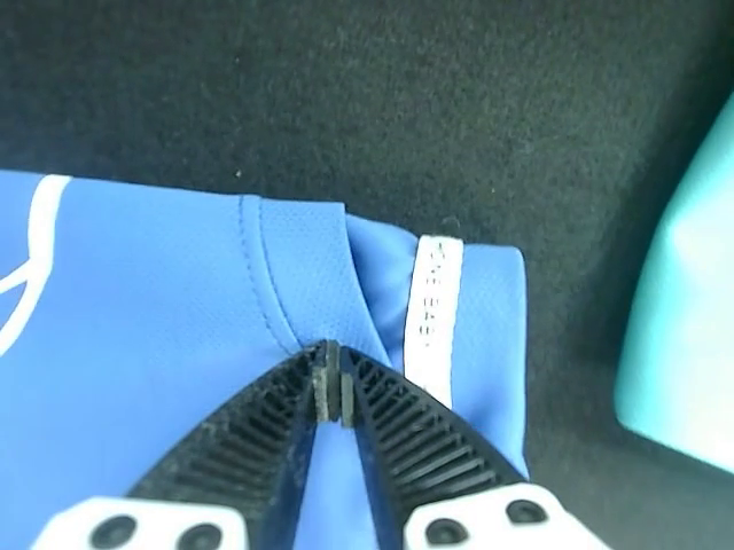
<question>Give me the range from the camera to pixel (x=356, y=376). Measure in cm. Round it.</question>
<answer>Close to 11 centimeters.</answer>
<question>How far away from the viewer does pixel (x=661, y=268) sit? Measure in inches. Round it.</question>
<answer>6 inches or so.</answer>
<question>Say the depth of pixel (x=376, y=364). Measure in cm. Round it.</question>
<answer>Roughly 12 centimeters.</answer>
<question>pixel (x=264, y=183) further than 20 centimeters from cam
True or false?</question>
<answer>false</answer>
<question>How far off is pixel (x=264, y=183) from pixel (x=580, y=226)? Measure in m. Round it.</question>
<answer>~0.09 meters</answer>
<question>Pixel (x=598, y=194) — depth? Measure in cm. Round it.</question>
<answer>15 centimeters.</answer>
